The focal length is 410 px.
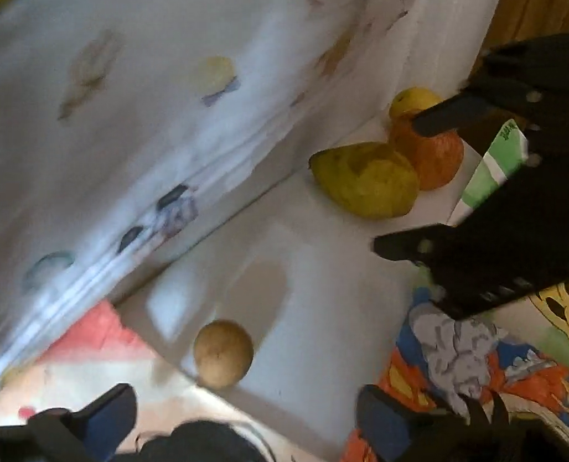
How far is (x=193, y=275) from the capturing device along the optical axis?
207mm

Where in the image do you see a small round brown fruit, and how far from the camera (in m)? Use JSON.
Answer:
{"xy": [223, 353], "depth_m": 0.160}

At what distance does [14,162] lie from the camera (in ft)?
0.221

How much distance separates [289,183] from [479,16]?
25.8cm

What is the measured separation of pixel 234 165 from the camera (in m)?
0.157

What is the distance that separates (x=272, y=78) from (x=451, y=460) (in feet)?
0.437

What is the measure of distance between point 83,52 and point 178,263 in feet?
0.492

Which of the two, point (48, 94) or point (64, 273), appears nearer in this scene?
point (48, 94)

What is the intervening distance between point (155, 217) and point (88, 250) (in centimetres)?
2.7

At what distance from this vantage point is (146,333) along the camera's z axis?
17.6cm

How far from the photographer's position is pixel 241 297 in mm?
206

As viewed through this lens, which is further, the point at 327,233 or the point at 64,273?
the point at 327,233

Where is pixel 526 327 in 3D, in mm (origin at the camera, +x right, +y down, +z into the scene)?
(165, 58, 237)

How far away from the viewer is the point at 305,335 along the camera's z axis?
0.652 ft

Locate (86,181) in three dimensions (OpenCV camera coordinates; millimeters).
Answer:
(-53, -15, 101)

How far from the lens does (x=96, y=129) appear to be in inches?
3.68

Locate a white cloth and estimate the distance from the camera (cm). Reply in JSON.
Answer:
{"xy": [77, 128], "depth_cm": 8.5}

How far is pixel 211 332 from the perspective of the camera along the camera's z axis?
0.164 m

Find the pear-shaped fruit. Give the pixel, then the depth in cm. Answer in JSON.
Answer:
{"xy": [365, 181], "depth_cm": 24.8}

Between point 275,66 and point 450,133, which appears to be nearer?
point 275,66
